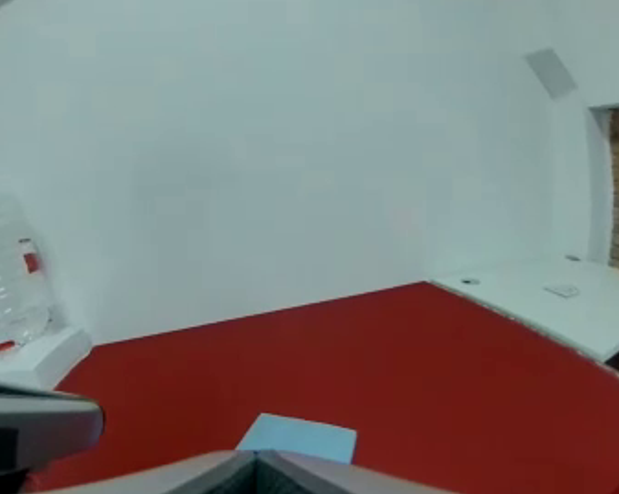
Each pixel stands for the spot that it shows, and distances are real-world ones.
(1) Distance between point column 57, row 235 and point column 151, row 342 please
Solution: Approx. 463mm.
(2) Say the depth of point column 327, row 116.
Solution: Approx. 854mm.
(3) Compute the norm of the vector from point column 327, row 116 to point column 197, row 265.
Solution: Approx. 599mm.
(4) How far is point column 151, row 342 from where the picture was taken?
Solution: Approx. 702mm.
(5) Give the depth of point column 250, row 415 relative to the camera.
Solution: Approx. 390mm.
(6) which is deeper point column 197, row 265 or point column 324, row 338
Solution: Point column 197, row 265.
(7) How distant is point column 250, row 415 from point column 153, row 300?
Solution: Approx. 551mm.
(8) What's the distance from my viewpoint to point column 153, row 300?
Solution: Approx. 757mm.
